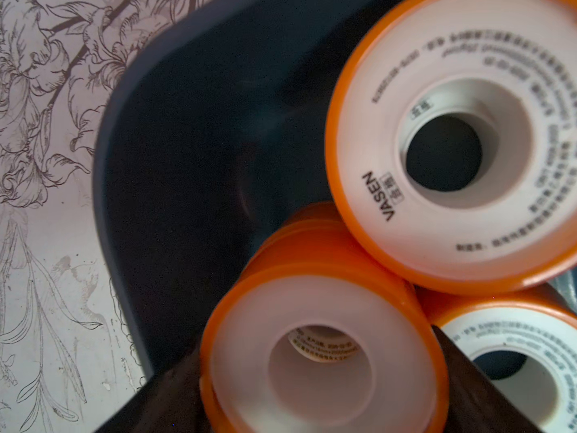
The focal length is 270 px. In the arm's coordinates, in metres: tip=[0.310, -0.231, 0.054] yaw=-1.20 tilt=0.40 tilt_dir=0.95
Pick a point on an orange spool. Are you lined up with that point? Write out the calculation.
Orange spool: at (568, 388)
Where the gripper would land: (341, 277)
Gap right in the image ~ 0.084 m
Gap up in the image ~ -0.013 m
Image right, in the arm's axes = (cos(yaw), sin(yaw)) = (cos(-1.20), sin(-1.20)) = (0.362, -0.932)
Image up, in the arm's axes = (-sin(yaw), cos(yaw)) = (0.932, 0.362)
Move = gap right * image right + gap up * image up = 0.084 * (0.362, -0.932) + (-0.013) * (0.932, 0.362) = (0.018, -0.083) m
New position = tip + move = (0.310, -0.231) + (0.018, -0.083) = (0.328, -0.314) m
Distance to move = sqrt(0.018**2 + (-0.083)**2) = 0.085 m
Lined up (within 0.02 m)? 0.085 >= 0.02, so no
